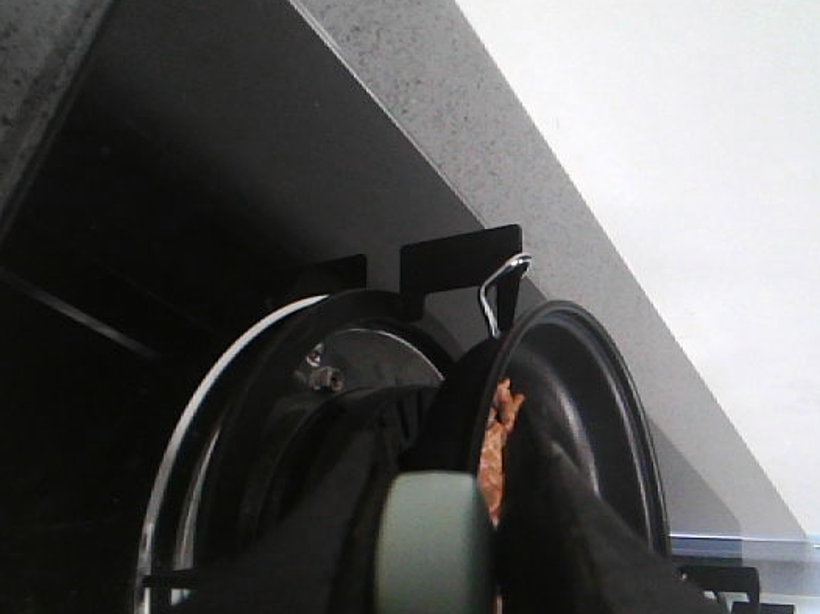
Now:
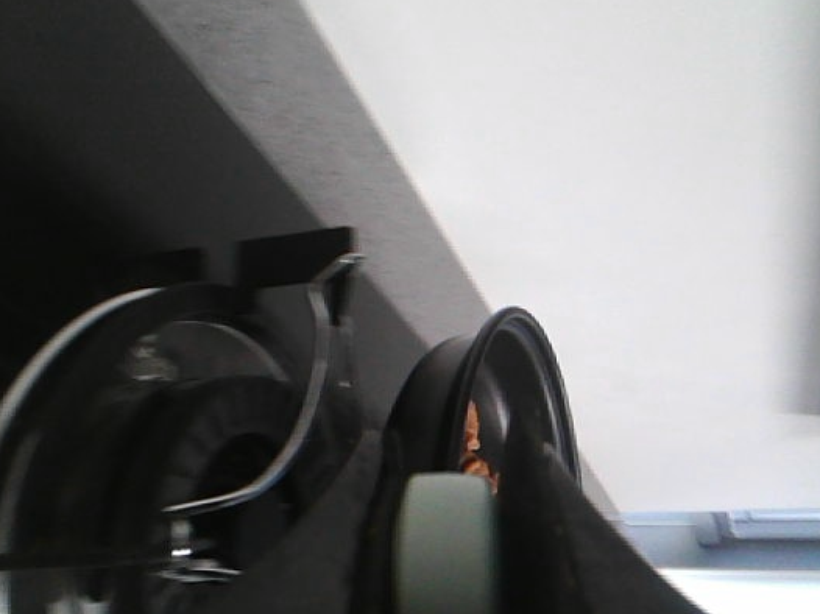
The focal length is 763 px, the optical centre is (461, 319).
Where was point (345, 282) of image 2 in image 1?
[512, 286]
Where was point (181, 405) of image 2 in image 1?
[352, 415]
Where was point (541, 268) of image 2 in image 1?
[713, 266]
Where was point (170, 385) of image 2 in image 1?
[341, 395]
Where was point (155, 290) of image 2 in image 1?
[320, 298]
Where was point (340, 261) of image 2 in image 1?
[509, 262]
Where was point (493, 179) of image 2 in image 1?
[658, 171]
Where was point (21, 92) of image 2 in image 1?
[188, 101]
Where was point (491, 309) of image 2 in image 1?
[657, 313]
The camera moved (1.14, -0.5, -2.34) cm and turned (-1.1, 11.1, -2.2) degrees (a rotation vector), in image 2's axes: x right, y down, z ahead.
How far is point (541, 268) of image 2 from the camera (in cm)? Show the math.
Same point in image 1: (713, 266)
Lens distortion: small
Without the rotation = (713, 266) rotated by (1.1, -11.1, 2.2) degrees = (559, 260)
Disparity in x = 559 - 541 = 18 px
Pixels from centre = 559 - 461 = 98 px
Depth = (focal length · move right - pixels from centre · move ahead) / disparity = (763 · 1.14 - 98 · (-2.34)) / 18 = (869.82 - (-229.32)) / 18 = 1099.14 / 18 = 61.1 cm
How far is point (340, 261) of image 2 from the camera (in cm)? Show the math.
Same point in image 1: (509, 262)
Lens distortion: small
Without the rotation = (509, 262) rotated by (1.1, -11.1, 2.2) degrees = (363, 246)
Disparity in x = 363 - 340 = 23 px
Pixels from centre = 363 - 461 = -98 px
Depth = (focal length · move right - pixels from centre · move ahead) / disparity = (763 · 1.14 - (-98) · (-2.34)) / 23 = (869.82 - 229.32) / 23 = 640.5 / 23 = 27.8 cm
